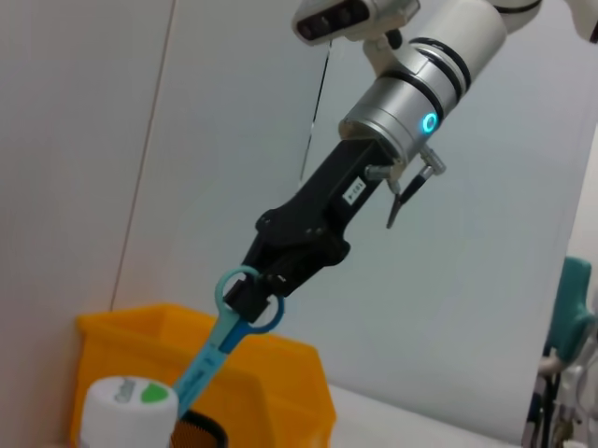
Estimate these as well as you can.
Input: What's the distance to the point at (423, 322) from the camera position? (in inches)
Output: 33 in from the camera.
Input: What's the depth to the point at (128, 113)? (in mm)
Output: It's 516 mm away.
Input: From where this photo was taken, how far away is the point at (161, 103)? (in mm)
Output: Close to 556 mm.
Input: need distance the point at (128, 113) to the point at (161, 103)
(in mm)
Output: Straight line: 48 mm.
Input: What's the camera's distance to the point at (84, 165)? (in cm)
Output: Depth: 48 cm.
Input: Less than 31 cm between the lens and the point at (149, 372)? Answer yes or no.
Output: No
